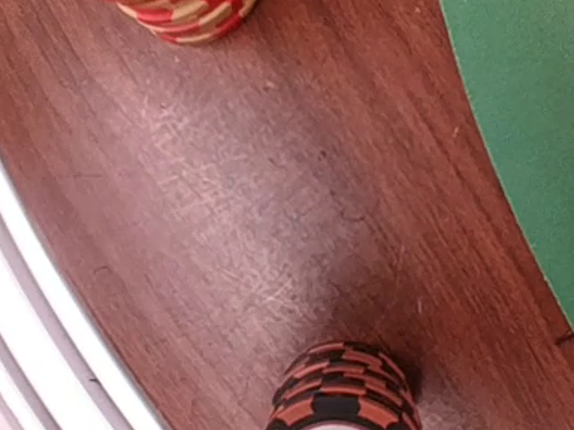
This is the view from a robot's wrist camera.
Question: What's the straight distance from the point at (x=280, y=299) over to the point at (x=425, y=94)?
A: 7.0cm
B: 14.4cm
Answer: A

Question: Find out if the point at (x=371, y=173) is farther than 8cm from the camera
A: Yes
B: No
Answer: A

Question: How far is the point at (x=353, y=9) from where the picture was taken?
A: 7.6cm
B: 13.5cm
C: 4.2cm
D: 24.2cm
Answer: B

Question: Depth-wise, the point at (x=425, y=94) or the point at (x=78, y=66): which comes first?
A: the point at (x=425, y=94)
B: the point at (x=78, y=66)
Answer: A

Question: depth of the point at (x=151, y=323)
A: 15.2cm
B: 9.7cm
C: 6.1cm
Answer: A

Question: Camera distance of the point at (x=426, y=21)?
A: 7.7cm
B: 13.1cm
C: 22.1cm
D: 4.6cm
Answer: B

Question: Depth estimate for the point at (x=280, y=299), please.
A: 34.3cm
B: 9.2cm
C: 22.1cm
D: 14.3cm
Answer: D

